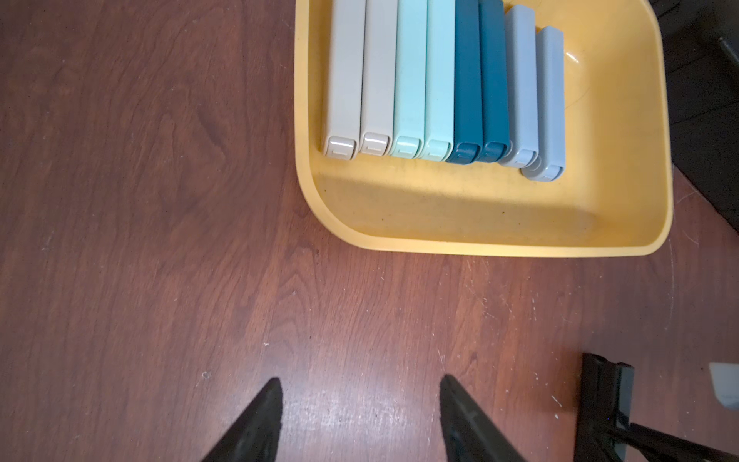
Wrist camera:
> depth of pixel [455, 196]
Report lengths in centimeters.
26.0 cm
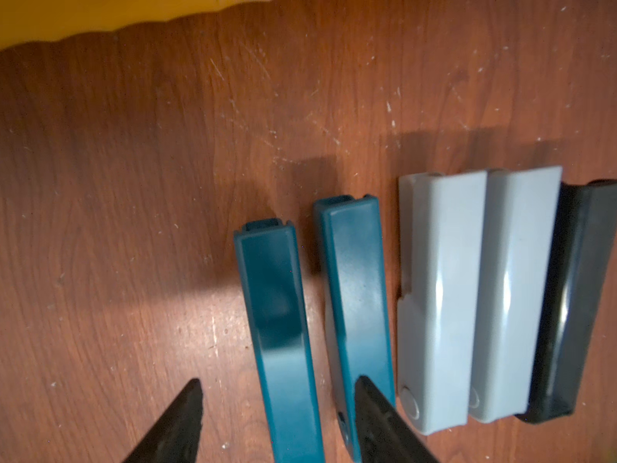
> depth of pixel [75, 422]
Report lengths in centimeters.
13.4 cm
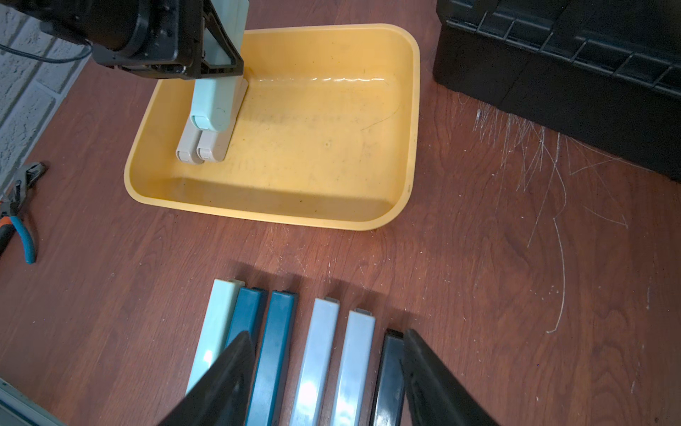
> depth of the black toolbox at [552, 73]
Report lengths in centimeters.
23.7 cm
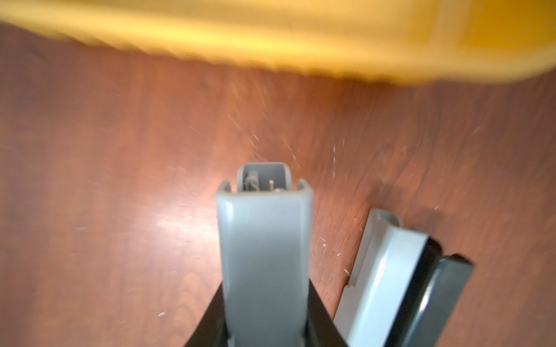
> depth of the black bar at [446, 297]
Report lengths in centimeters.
13.9 cm
